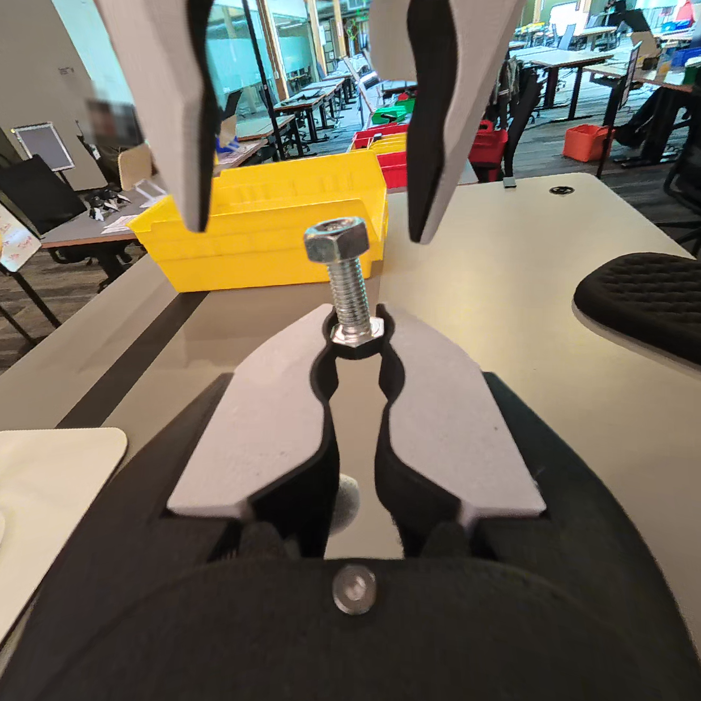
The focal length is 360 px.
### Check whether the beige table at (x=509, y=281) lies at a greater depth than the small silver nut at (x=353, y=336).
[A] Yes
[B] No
A

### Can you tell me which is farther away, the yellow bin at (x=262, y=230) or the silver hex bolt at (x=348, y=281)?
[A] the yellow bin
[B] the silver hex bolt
A

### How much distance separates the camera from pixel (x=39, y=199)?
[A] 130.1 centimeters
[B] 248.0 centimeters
B

